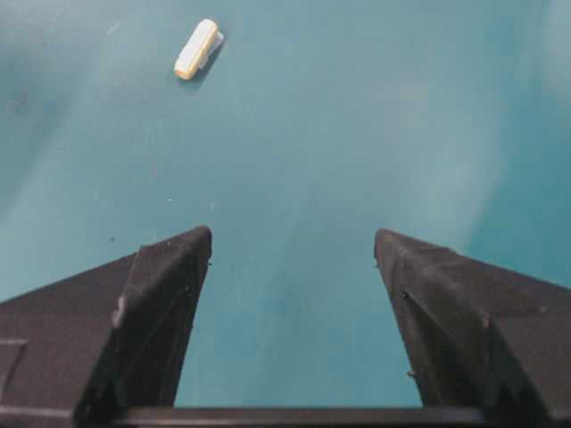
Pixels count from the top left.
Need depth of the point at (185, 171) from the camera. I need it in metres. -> 0.210m.
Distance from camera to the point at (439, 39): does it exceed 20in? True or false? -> False.
